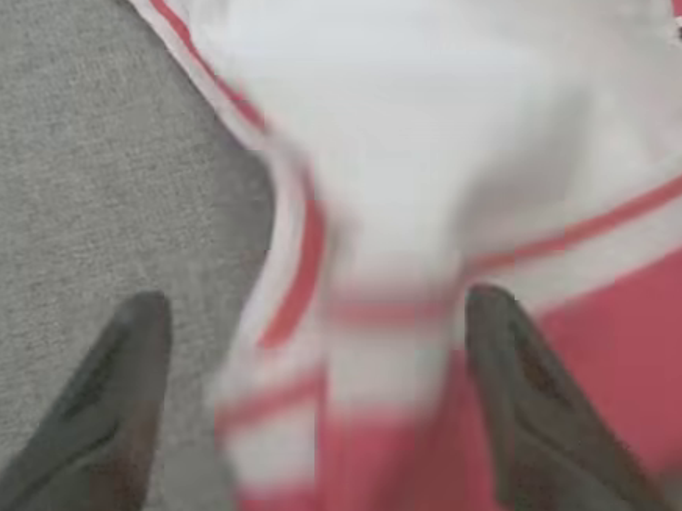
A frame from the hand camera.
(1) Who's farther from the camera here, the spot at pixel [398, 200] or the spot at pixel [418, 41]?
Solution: The spot at pixel [418, 41] is the more distant one.
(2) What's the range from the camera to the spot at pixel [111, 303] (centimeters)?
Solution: 15.0 cm or so.
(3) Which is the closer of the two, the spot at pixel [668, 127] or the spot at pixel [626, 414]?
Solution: The spot at pixel [626, 414] is in front.
